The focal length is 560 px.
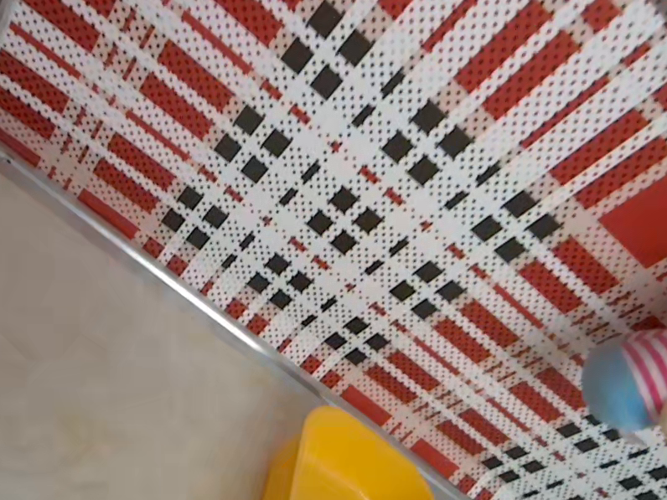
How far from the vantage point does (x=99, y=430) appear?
1.327ft

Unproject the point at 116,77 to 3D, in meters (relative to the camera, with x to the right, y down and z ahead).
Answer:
(-0.191, -0.141, 0.482)

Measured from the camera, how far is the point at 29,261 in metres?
0.446

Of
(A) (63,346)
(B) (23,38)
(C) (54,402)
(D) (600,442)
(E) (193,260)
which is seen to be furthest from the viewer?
(D) (600,442)

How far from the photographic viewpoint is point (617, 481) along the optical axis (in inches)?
27.71

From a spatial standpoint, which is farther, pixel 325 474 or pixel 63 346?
pixel 325 474

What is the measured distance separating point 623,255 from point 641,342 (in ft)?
0.243

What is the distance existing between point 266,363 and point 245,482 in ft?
0.497

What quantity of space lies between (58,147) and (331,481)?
1.328ft

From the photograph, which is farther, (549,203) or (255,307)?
(255,307)

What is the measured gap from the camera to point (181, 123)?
502 mm

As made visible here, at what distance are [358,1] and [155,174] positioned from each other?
0.234 meters

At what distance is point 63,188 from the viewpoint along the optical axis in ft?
1.790

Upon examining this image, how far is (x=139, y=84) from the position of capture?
485mm

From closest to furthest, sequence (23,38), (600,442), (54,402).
(54,402), (23,38), (600,442)

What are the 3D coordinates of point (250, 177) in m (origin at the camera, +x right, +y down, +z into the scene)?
(-0.080, -0.062, 0.527)

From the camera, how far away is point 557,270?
0.554 m

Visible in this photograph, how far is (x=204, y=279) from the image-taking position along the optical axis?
1.968 feet

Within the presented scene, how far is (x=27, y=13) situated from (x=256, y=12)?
197mm

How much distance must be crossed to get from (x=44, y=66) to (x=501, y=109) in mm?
387

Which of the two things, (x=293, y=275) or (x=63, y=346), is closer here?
(x=63, y=346)

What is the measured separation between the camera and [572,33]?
17.42 inches

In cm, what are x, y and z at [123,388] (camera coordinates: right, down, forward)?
(-17.5, 10.8, 44.2)
